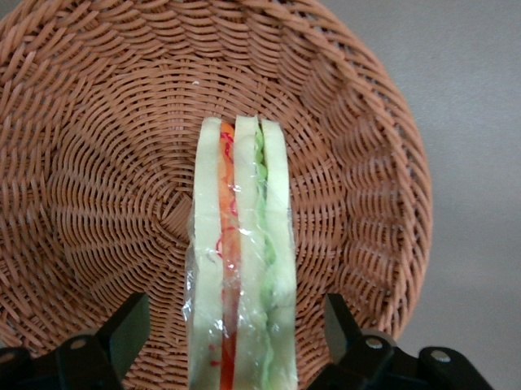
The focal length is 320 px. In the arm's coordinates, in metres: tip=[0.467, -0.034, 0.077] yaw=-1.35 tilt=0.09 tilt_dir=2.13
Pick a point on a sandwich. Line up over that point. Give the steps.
Sandwich: pixel (240, 259)
Going straight down, the gripper lands at: (239, 300)
Error right in the image ≈ 0.004 m
Error up in the image ≈ 0.029 m
Image right, in the arm's axes = (cos(yaw), sin(yaw)) = (cos(-1.35), sin(-1.35)) = (0.219, -0.976)
Image up, in the arm's axes = (-sin(yaw), cos(yaw)) = (0.976, 0.219)
Move = error right * image right + error up * image up = 0.004 * (0.219, -0.976) + 0.029 * (0.976, 0.219) = (0.029, 0.002) m
Target = tip + move = (0.467, -0.034) + (0.029, 0.002) = (0.496, -0.032) m
Length of the move = sqrt(0.029^2 + 0.002^2) = 0.029 m
Already lined up (within 0.02 m)? 0.029 >= 0.02, so no
